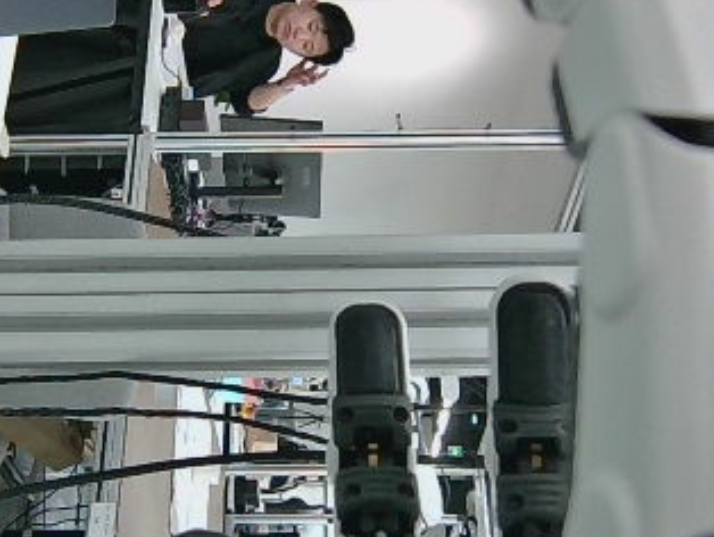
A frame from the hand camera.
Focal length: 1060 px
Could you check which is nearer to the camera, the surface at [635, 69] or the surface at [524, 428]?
Going with the surface at [635, 69].
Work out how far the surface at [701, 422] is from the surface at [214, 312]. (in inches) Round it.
Best guess: 16 inches.
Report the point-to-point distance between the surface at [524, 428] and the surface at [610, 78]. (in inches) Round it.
Close to 5 inches.
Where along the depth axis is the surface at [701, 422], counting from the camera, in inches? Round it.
Approximately 3 inches.
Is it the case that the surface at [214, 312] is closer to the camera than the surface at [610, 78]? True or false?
false
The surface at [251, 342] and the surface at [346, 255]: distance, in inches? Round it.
I get 2 inches.
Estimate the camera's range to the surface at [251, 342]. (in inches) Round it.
Looks like 18 inches.
